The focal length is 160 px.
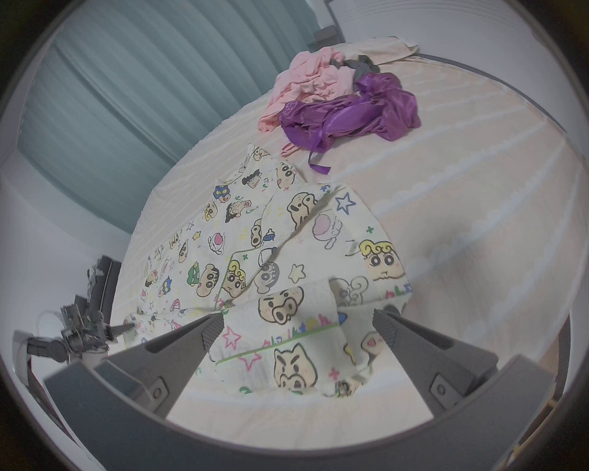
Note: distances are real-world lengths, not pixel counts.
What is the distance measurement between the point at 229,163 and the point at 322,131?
307 millimetres

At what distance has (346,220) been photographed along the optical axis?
0.552ft

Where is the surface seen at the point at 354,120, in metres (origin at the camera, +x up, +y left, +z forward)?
(0.178, -0.093, 0.204)

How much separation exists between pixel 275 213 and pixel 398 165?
176 mm

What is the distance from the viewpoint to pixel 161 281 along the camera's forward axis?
12.04 inches

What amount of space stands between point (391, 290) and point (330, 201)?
0.115 m

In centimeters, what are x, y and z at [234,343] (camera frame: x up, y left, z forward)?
(-11.8, 6.5, 14.8)

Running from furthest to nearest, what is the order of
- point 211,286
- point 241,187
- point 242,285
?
point 241,187 → point 211,286 → point 242,285

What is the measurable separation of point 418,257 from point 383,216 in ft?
0.185

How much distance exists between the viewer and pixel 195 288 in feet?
0.785

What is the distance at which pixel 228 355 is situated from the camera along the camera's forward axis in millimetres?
142

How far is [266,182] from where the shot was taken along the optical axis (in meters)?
0.256

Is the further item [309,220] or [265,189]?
[265,189]

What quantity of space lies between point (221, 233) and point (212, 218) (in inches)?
2.47

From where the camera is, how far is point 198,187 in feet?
1.469

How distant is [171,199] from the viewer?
0.564 m

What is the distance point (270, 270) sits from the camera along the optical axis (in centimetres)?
19.0

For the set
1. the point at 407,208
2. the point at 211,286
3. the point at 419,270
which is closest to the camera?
the point at 419,270

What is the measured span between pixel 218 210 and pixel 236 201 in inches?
2.01

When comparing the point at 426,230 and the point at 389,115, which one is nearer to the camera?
the point at 426,230

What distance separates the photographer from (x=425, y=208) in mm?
140

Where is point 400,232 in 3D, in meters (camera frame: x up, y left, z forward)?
(0.003, -0.107, 0.144)

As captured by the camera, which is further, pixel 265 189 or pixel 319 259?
pixel 265 189
